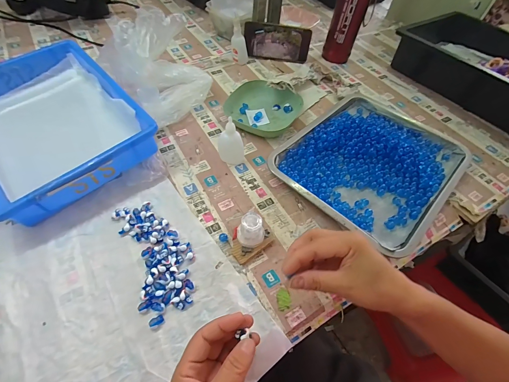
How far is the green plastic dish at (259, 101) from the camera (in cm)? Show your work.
Edge pixels: (228, 96), (295, 120)
Physical size across the line of sight ≈ 14.6 cm
Apparent size = √((295 − 228)² + (120 − 96)²) = 71 px
Focal length ≈ 260 px
Distance = focal length × physical size / apparent size = 260 × 14.6 / 71 = 53.5 cm
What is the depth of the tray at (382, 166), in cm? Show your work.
Edge pixels: (286, 140), (425, 233)
Physical size across the line of sight ≈ 30.4 cm
Apparent size = √((425 − 286)² + (233 − 140)²) = 167 px
Distance = focal length × physical size / apparent size = 260 × 30.4 / 167 = 47.3 cm
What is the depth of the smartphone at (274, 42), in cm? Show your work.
Edge pixels: (244, 36), (310, 43)
Physical size across the line of sight ≈ 16.7 cm
Apparent size = √((310 − 244)² + (43 − 36)²) = 66 px
Distance = focal length × physical size / apparent size = 260 × 16.7 / 66 = 65.8 cm
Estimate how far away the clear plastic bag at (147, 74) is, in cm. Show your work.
Edge pixels: (120, 21), (200, 103)
Physical size across the line of sight ≈ 23.1 cm
Apparent size = √((200 − 120)² + (103 − 21)²) = 115 px
Distance = focal length × physical size / apparent size = 260 × 23.1 / 115 = 52.2 cm
